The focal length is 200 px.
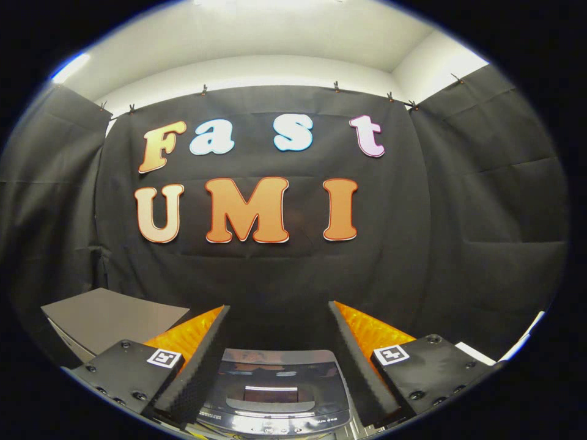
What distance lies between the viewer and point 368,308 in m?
0.89

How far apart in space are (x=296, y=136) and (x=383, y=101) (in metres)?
0.75

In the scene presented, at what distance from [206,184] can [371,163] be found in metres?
0.82

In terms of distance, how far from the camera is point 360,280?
89.3 cm

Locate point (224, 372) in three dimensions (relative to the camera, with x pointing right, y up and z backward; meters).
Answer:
(-0.186, -0.498, -0.381)

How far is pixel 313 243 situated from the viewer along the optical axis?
0.88 m

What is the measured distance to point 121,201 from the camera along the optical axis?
82.5 centimetres

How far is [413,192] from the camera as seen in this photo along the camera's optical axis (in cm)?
94.7

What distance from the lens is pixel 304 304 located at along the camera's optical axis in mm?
859

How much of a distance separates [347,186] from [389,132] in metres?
0.52

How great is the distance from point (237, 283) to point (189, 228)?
36.8cm

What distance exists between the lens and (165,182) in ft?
2.81

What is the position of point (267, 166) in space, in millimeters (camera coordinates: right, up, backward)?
(-117, 285, -894)

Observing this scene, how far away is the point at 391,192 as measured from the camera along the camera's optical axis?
0.94 metres

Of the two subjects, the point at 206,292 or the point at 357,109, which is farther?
the point at 357,109

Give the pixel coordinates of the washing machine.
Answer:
[275,392]

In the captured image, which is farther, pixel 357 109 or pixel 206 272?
pixel 357 109
